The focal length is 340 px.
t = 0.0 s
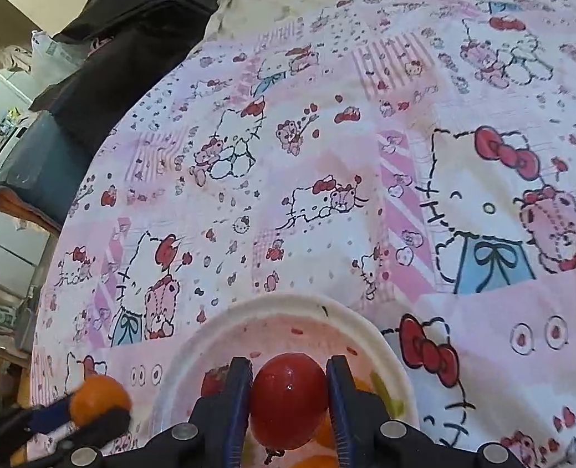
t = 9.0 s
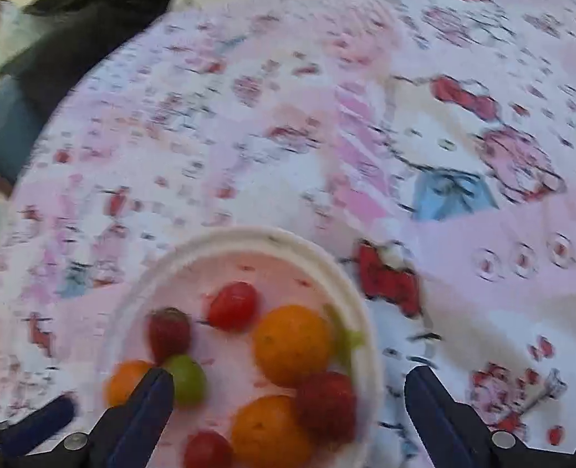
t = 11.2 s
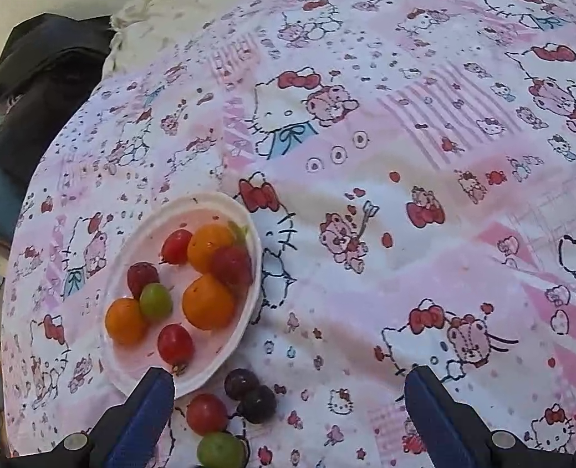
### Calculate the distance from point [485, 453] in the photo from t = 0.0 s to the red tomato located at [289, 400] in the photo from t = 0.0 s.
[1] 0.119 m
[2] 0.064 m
2

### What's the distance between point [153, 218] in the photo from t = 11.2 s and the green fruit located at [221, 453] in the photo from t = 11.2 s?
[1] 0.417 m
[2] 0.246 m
2

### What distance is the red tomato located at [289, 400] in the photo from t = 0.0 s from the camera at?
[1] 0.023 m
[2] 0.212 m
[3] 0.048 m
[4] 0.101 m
4

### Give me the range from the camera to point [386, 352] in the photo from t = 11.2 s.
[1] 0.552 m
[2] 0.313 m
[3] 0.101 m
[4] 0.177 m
4

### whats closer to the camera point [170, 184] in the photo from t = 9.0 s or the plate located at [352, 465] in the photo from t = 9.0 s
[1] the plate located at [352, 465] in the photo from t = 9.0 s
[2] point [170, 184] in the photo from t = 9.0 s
1

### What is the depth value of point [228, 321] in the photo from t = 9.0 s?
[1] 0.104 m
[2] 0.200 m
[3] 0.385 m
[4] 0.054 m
2

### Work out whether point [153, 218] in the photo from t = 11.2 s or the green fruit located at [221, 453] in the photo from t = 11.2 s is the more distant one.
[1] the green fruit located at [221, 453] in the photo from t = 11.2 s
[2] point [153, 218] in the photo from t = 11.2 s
2

